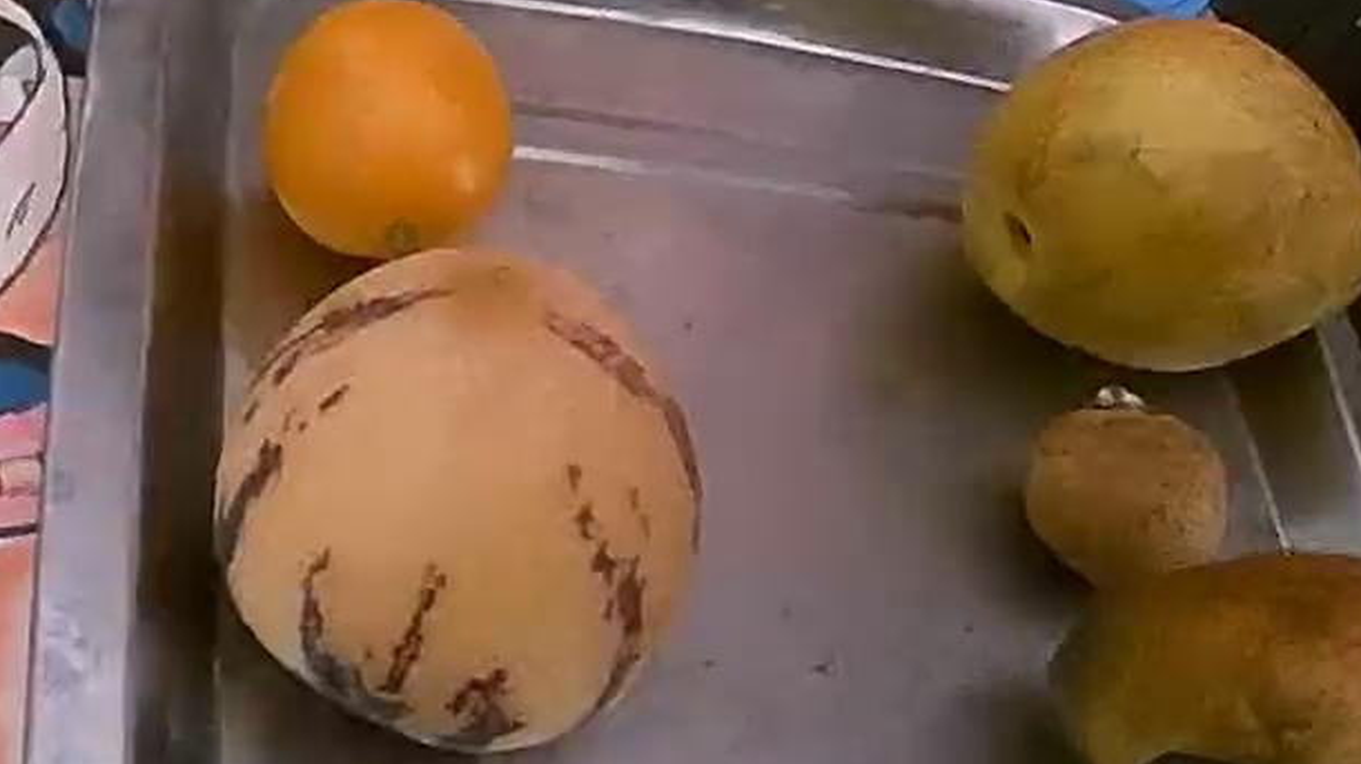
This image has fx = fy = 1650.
camera-relative depth of the large yellow fruit @ (462, 488) versus the metal tray @ (745, 96): farther or closer?
Answer:
closer
Moving the metal tray @ (745, 96) toward the large yellow fruit @ (462, 488): is that a move to the left or to the right in this view?
Answer:
left
The metal tray @ (745, 96) is the goal: which vertical direction on screen gets the large yellow fruit @ (462, 488) there?
Answer:
up
